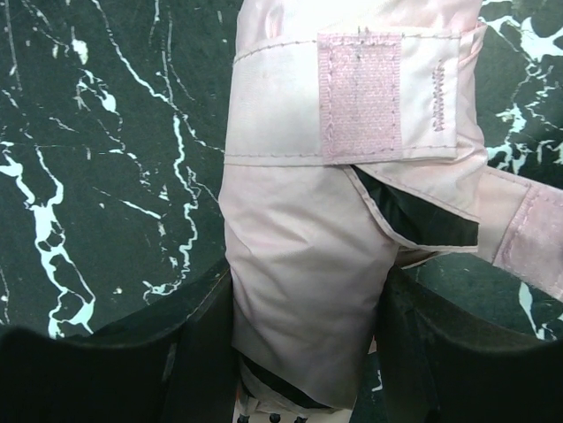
[request] How far should the jaws open to grab the pink fabric at x=359, y=57? Round it. Reply in plain English.
[reply] 2 centimeters wide.
[request] Estimate the physical length of the pink fabric at x=359, y=57 from the picture. Round it. Reply in plain English.
[reply] Best guess, 3 centimeters.
